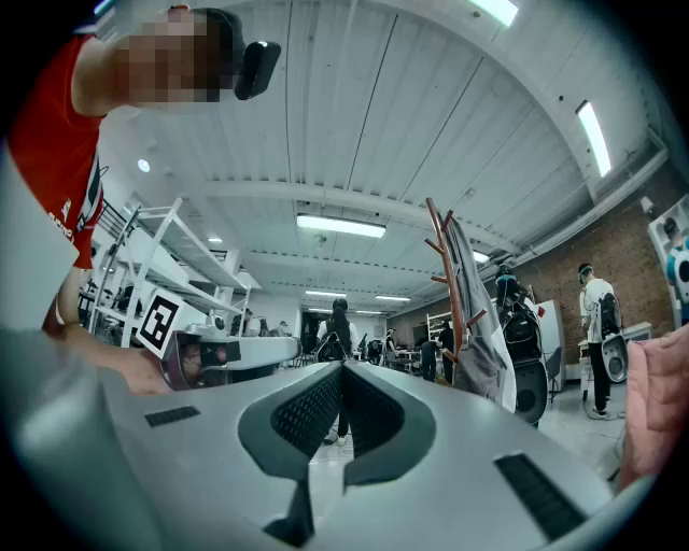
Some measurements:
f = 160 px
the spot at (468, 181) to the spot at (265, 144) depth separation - 178 millimeters
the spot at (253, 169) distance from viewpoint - 1045 millimeters
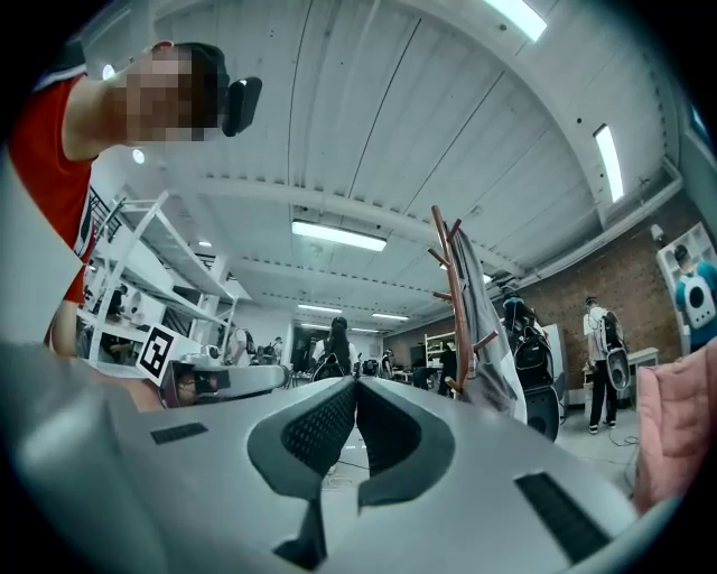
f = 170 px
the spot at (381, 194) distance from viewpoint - 1191 millimeters
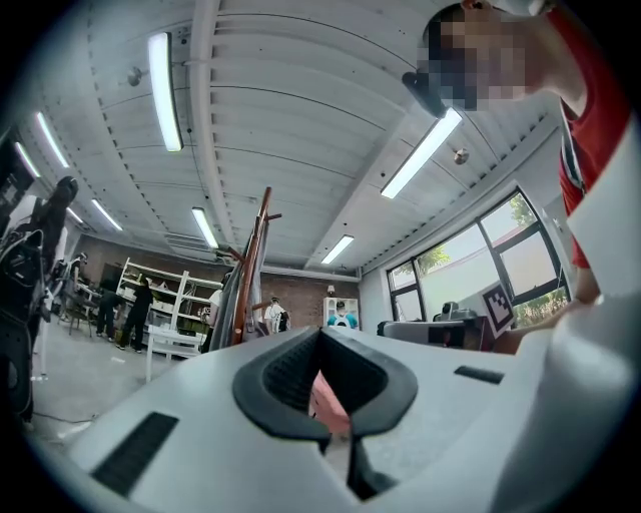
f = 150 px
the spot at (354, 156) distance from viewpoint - 1134 millimeters
